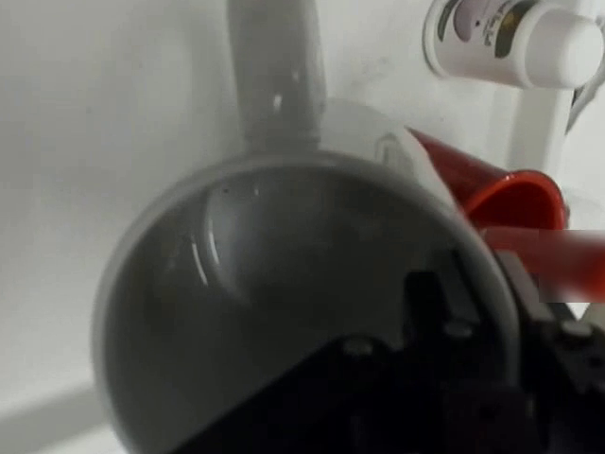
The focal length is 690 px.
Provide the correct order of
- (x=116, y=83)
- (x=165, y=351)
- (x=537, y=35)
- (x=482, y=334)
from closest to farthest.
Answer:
(x=482, y=334) → (x=165, y=351) → (x=116, y=83) → (x=537, y=35)

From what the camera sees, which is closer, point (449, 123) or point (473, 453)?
point (473, 453)

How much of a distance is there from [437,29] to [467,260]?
0.191 m

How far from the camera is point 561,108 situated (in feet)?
1.203

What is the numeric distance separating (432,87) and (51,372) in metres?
0.207

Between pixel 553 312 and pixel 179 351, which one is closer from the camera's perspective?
pixel 553 312

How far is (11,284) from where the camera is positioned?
9.66 inches

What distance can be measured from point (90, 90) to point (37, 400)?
120mm

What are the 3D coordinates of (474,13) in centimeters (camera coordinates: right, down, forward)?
(7.3, -9.1, 29.1)

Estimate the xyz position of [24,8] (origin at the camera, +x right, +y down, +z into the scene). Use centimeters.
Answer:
(-8.3, -6.6, 21.3)

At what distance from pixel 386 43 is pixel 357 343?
0.209 m

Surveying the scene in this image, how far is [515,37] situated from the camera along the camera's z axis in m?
0.274

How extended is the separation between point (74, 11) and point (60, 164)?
0.165ft

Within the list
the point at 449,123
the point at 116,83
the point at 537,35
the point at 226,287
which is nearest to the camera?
the point at 226,287

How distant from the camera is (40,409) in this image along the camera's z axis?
270 mm

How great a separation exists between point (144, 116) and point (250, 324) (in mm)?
93

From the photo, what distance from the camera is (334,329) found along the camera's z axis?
0.667ft

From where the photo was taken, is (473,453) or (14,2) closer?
(473,453)

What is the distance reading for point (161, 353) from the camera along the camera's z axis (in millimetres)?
170

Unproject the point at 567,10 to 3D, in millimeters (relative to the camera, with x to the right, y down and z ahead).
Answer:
(105, -86, 268)

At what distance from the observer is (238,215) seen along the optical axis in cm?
19.8

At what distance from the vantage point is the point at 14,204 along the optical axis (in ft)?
0.771

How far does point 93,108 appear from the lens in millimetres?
237
